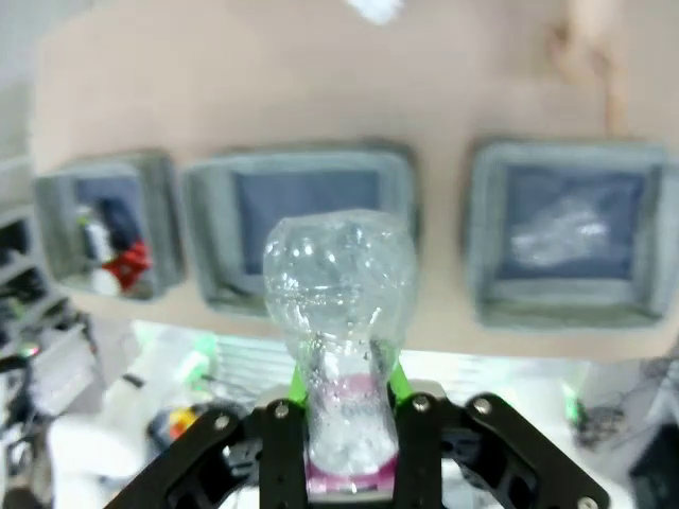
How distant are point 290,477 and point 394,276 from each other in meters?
0.067

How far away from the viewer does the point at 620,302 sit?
43.9 cm

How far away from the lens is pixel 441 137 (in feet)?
1.480

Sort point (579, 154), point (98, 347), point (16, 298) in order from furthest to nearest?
point (98, 347)
point (16, 298)
point (579, 154)

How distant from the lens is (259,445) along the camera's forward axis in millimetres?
100

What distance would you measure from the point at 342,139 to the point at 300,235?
388mm

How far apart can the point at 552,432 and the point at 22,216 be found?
2.427m

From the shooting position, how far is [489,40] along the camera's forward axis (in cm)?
38.9

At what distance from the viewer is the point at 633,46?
33.4 centimetres

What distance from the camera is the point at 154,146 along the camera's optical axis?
54.2 centimetres

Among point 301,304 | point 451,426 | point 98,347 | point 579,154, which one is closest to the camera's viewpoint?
point 451,426

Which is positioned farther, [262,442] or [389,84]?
[389,84]

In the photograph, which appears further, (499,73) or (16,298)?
(16,298)

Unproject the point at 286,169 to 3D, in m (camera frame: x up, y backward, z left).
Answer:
(0.127, -0.504, 0.064)

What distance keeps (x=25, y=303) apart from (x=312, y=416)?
2456 millimetres

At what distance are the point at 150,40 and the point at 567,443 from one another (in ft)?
3.020

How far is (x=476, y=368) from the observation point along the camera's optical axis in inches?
28.84

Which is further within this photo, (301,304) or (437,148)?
(437,148)

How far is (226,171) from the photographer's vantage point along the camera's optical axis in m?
0.514

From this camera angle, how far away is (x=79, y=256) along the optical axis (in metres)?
0.651

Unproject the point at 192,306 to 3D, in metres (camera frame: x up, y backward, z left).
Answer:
(-0.073, -0.647, 0.249)

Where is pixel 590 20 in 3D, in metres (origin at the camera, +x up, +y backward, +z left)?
(0.307, -0.340, -0.321)

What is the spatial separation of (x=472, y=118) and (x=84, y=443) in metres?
0.805
